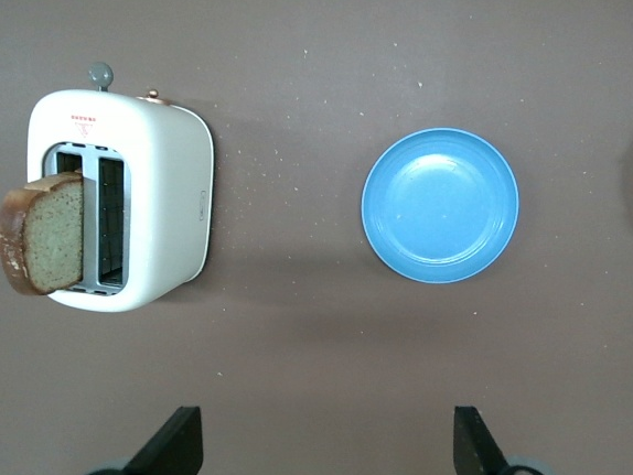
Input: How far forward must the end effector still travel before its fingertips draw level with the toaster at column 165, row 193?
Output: Close to 11.1 inches.
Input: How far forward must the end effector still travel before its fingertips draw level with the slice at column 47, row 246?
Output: Close to 8.8 inches.
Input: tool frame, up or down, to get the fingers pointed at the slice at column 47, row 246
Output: In gripper coordinates, the vertical direction toward the slice at column 47, row 246 is up.
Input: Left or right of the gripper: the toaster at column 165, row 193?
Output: Confirmed: left.
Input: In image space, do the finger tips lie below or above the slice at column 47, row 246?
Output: In the picture, the finger tips are below the slice at column 47, row 246.
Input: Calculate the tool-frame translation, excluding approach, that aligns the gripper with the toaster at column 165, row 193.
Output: The gripper should go 7.3 inches to the left and 3.9 inches up.
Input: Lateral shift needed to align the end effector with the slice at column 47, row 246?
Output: My estimate is 10.6 inches to the left.
